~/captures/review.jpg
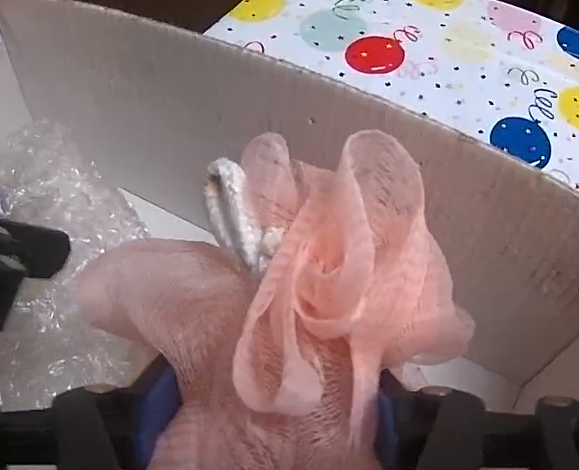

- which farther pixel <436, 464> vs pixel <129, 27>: pixel <129, 27>
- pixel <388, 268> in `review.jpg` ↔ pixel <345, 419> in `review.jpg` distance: 3.6 cm
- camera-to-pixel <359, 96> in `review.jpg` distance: 16.7 cm
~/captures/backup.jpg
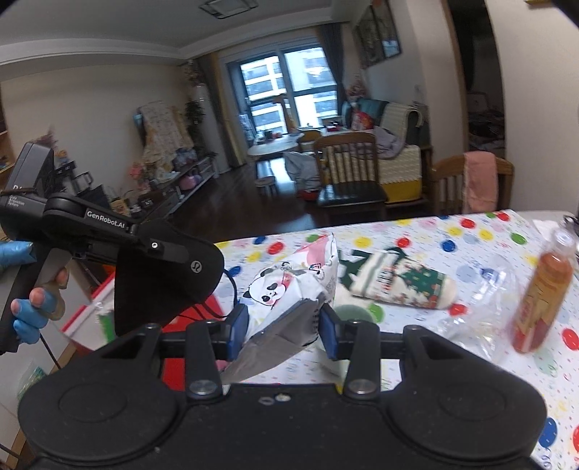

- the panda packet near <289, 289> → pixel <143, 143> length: 368.5 cm
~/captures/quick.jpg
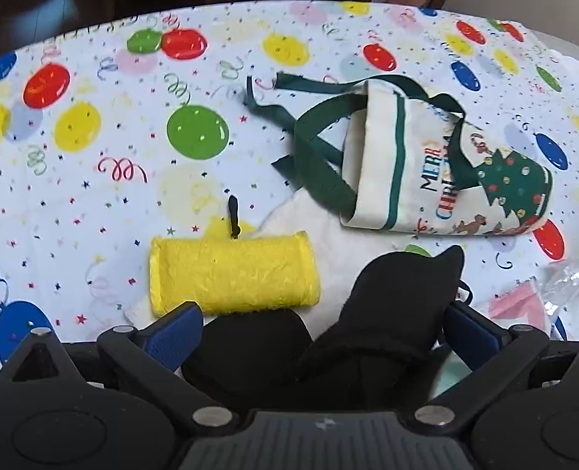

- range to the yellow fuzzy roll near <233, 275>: 18.9 cm
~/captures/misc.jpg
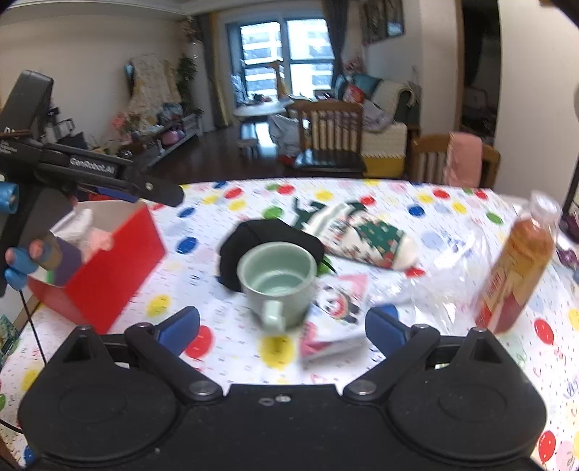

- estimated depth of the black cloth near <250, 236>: 33.6 cm
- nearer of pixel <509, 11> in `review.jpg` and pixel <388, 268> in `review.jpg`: pixel <388, 268> in `review.jpg`
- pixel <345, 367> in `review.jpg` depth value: 12.3 cm
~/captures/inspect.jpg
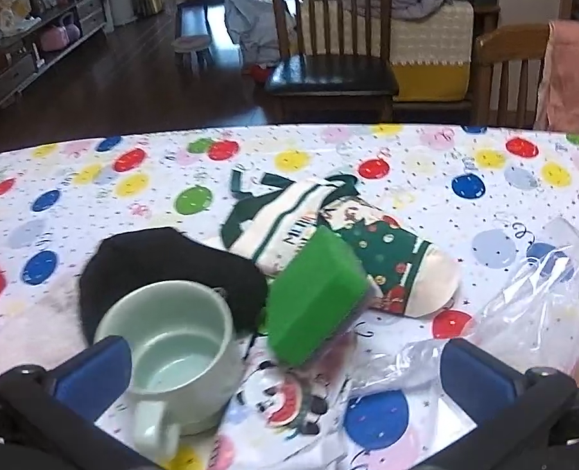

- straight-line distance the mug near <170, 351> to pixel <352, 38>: 160.2 cm
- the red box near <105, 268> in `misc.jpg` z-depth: 31.8 cm
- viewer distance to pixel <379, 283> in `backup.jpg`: 42.8 cm
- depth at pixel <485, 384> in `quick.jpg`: 6.2 cm
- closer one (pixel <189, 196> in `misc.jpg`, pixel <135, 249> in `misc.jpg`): pixel <135, 249> in `misc.jpg`
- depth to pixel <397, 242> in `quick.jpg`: 23.9 cm
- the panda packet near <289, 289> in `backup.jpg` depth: 14.0 cm
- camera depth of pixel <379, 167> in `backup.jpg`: 173.9 cm
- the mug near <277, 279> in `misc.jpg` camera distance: 34.5 cm
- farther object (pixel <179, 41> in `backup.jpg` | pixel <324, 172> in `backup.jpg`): pixel <179, 41> in `backup.jpg`
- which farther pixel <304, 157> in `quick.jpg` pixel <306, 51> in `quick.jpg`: pixel <306, 51> in `quick.jpg`
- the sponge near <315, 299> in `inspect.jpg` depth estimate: 26.1 cm
